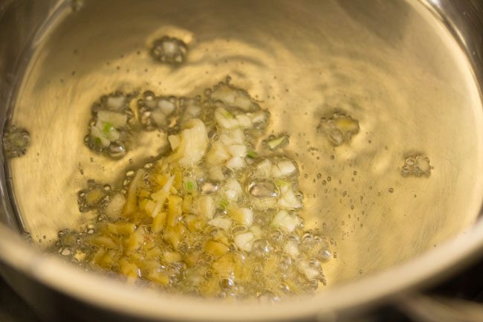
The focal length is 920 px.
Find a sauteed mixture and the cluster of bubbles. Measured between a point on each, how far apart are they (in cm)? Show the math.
Sauteed mixture: pixel (201, 200), depth: about 29.2 cm
Cluster of bubbles: pixel (111, 124), depth: about 31.0 cm
Difference in the image plane: about 4.0 cm
Depth difference = 31.0 - 29.2 = 1.8 cm
Distance = sqrt(difference in the image plane^2 + depth difference^2) = sqrt(4.0^2 + 1.8^2) = 4.4 cm
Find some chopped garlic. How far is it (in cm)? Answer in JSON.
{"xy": [191, 143], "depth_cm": 30.1}
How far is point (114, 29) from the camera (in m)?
0.33
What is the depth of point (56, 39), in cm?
32.7
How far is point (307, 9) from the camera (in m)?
0.34
